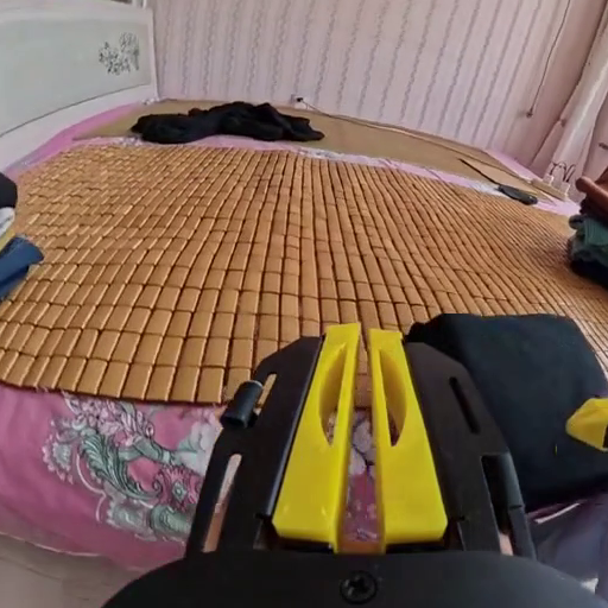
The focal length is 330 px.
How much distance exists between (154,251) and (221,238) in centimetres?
13.5

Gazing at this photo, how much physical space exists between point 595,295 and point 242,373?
3.065 ft

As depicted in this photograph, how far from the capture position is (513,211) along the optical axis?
1.130m

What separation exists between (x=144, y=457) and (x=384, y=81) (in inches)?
106.50

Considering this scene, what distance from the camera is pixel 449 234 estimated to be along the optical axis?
0.848 metres

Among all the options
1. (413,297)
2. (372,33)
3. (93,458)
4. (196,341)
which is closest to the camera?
(93,458)

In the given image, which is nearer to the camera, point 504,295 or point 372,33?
point 504,295

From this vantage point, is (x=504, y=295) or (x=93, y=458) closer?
(x=93, y=458)

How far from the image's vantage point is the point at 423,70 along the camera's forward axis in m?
2.078

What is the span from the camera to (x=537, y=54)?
1820mm

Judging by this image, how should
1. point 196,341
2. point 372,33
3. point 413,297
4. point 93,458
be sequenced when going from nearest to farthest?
point 93,458, point 196,341, point 413,297, point 372,33

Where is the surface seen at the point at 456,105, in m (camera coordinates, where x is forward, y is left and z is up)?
(2.218, -1.136, 1.621)

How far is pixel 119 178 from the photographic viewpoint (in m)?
0.902

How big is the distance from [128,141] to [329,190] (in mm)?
934

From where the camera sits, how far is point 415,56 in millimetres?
2018

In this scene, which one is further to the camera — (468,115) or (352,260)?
(468,115)

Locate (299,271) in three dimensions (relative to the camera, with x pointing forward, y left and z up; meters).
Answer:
(0.605, 0.009, 0.059)

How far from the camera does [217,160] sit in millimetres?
1070

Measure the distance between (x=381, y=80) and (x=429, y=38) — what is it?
1.618 ft

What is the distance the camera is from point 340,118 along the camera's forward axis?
217.9 cm

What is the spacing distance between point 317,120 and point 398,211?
1374 mm

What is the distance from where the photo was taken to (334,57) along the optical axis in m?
2.081

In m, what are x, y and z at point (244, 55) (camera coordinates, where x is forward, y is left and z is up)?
(2.078, 0.517, 1.795)
